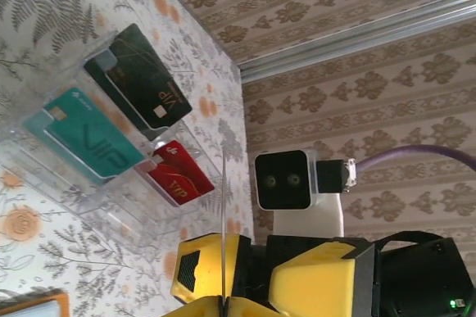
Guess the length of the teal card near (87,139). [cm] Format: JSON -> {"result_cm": 8.8}
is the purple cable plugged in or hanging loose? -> plugged into the black device
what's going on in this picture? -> three vip cards sit in a clear plastic holder on a floral-patterned surface, with a yellow and black robot gripper and a small camera-like device nearby.
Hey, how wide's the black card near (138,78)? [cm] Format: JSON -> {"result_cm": 5.4}
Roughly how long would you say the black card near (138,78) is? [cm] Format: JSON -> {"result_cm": 9.0}
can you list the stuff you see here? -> three cards, clear holder, yellow and black gripper, black camera-like device, purple cable, patterned wallpaper
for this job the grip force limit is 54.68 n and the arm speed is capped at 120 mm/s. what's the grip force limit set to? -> the grip force limit is 54.68 n.
